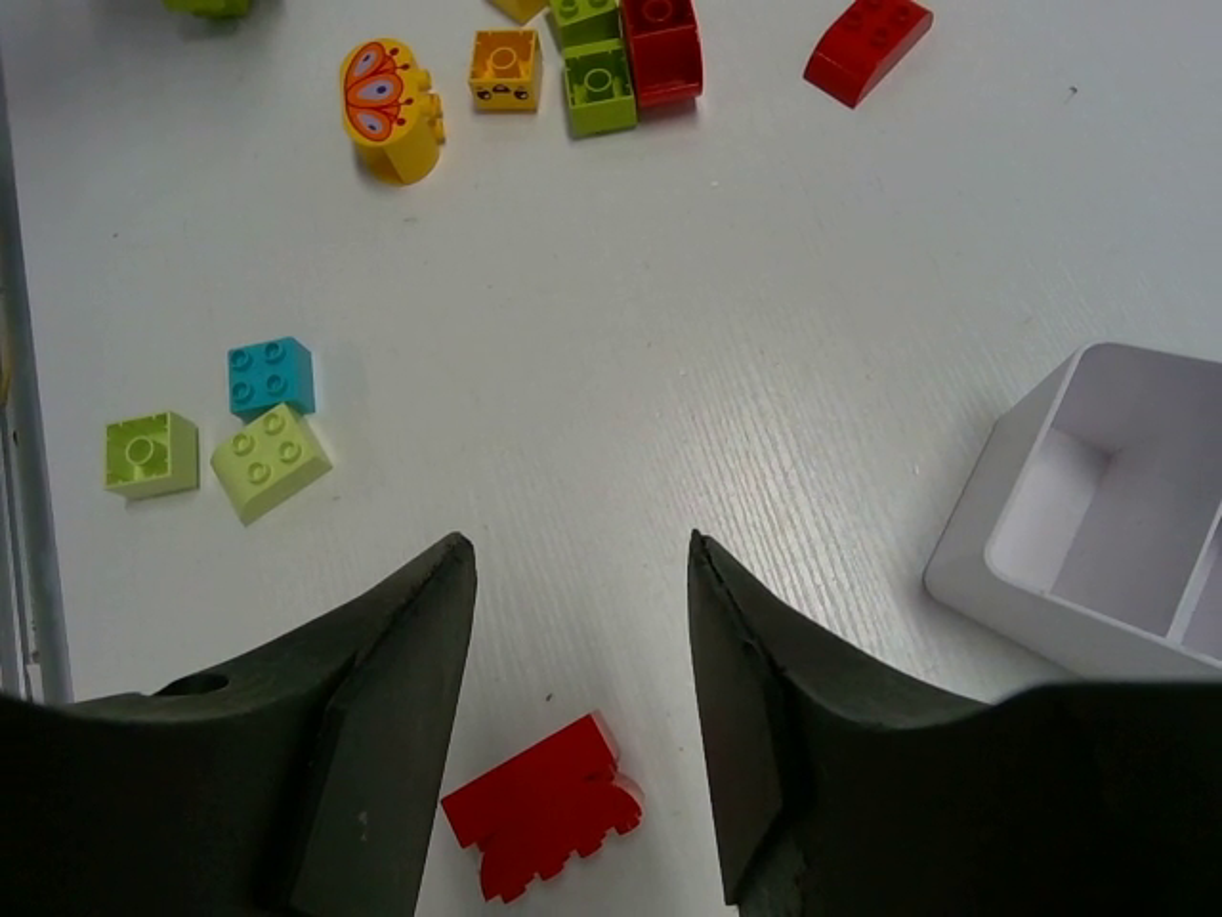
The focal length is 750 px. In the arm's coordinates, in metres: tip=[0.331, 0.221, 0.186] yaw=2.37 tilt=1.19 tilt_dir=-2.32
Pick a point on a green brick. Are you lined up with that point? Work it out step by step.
Green brick: at (149, 449)
Where the gripper would land if lowered vertically: (624, 631)
Gap right in the image ≈ -0.215 m
Gap up in the image ≈ 0.079 m
Image right, in the arm's axes = (cos(yaw), sin(yaw)) = (cos(2.37), sin(2.37)) = (-0.717, 0.697)
Image up, in the arm's axes = (-sin(yaw), cos(yaw)) = (-0.697, -0.717)
Move = gap right × image right + gap up × image up = -0.215 × (-0.717, 0.697) + 0.079 × (-0.697, -0.717) = (0.099, -0.206) m
New position = tip + move = (0.331, 0.221) + (0.099, -0.206) = (0.430, 0.015) m
Distance to move = √(0.099² + (-0.206)²) = 0.229 m
Lined up (within 0.02 m)? 0.229 ≥ 0.02, so no
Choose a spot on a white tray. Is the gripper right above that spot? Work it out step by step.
White tray: at (1079, 545)
Where the gripper would land if lowered vertically: (624, 631)
Gap right in the image ≈ 0.183 m
Gap up in the image ≈ 0.031 m
Image right, in the arm's axes = (cos(yaw), sin(yaw)) = (cos(2.37), sin(2.37)) = (-0.717, 0.697)
Image up, in the arm's axes = (-sin(yaw), cos(yaw)) = (-0.697, -0.717)
Move = gap right × image right + gap up × image up = 0.183 × (-0.717, 0.697) + 0.031 × (-0.697, -0.717) = (-0.153, 0.105) m
New position = tip + move = (0.331, 0.221) + (-0.153, 0.105) = (0.178, 0.326) m
Distance to move = √((-0.153)² + 0.105²) = 0.186 m
Lined up (within 0.02 m)? 0.186 ≥ 0.02, so no
